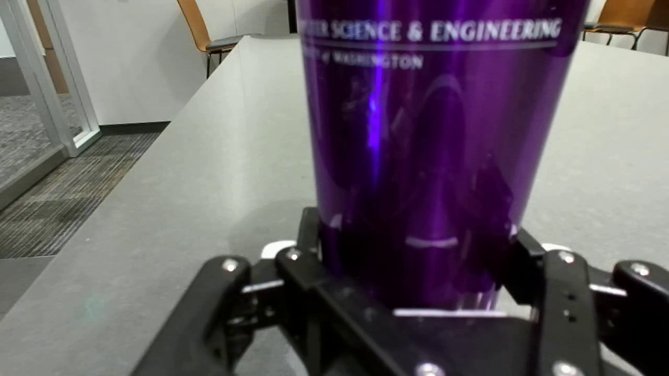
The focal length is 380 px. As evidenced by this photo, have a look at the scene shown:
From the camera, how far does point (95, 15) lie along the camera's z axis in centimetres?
259.0

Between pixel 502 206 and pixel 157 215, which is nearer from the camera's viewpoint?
pixel 502 206

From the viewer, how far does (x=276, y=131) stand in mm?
462

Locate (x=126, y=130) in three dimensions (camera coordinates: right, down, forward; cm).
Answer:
(-161.0, -44.6, 294.3)

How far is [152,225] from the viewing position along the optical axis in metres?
0.29

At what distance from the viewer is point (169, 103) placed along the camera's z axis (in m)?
2.87

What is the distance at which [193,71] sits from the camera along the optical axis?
108.90 inches

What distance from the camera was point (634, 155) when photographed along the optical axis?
37.5 cm

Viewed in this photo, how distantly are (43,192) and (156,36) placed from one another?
1.25 meters

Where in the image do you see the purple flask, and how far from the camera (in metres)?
(434, 136), 0.097 metres

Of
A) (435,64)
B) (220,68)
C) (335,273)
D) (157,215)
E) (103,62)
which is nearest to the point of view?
(435,64)

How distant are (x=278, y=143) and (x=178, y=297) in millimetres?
236

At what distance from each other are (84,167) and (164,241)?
8.673 ft

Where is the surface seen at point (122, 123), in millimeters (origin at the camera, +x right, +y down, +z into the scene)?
(-1629, -500, 2927)

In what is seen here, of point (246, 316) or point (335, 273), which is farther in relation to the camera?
point (335, 273)

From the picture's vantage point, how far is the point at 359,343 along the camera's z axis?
7.9 cm

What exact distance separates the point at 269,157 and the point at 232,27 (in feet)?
8.78

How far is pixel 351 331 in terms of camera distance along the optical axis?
82 millimetres
